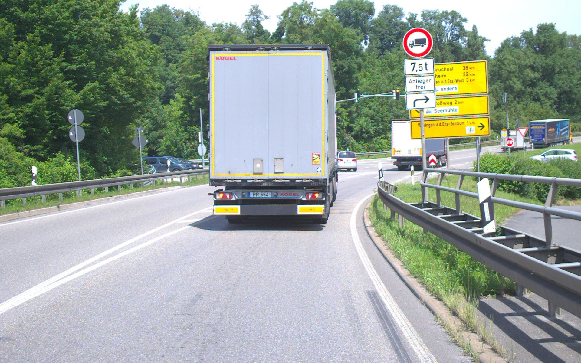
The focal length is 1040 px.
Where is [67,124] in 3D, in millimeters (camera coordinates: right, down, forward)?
(-10001, -2415, 46891)

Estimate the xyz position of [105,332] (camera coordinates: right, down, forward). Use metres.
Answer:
(-1.62, 1.36, 9.20)

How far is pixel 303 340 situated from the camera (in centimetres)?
888

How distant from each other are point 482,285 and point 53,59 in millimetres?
32490

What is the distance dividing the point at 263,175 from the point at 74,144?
76.0 feet

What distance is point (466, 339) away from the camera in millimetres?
8463

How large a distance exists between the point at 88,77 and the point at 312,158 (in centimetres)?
2658

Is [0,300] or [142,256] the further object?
[142,256]

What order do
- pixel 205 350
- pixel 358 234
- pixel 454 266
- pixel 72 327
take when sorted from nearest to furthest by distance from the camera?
pixel 205 350, pixel 72 327, pixel 454 266, pixel 358 234

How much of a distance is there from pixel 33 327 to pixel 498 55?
106 feet

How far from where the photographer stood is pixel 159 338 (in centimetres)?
880

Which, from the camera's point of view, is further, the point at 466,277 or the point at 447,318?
the point at 466,277

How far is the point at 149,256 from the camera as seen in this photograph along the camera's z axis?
16410 millimetres

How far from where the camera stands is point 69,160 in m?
41.8

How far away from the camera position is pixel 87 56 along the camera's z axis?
1714 inches

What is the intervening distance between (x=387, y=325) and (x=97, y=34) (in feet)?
117

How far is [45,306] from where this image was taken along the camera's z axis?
34.9 feet

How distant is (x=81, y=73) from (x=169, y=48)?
26.2 feet

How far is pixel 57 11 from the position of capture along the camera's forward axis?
137ft

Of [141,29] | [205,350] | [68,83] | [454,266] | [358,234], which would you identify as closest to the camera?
[205,350]

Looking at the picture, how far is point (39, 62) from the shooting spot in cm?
4057

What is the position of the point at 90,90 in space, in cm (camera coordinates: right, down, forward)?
(-815, -358, 4276)

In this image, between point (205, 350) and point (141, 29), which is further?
point (141, 29)
